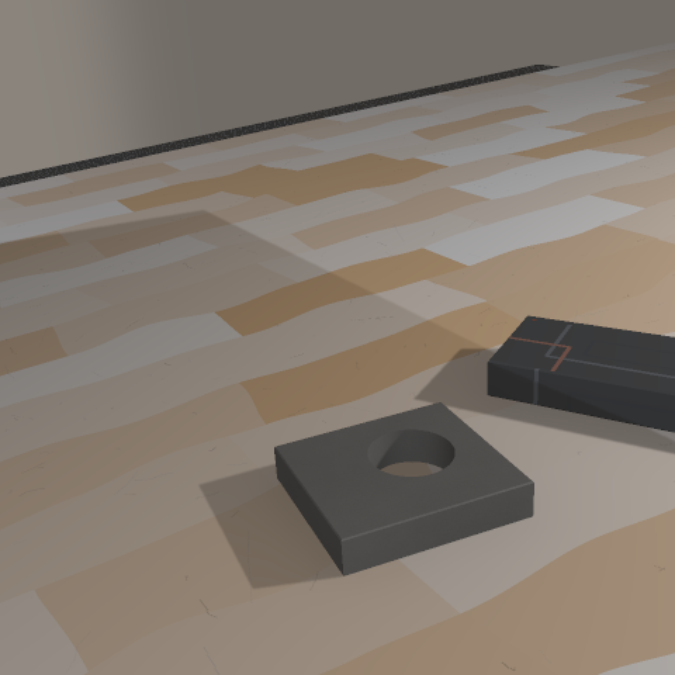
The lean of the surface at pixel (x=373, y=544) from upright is 0°.
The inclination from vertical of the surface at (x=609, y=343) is 90°.
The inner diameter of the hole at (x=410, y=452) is 3.3 cm.
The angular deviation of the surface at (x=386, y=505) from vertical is 90°.
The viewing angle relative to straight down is 65°.
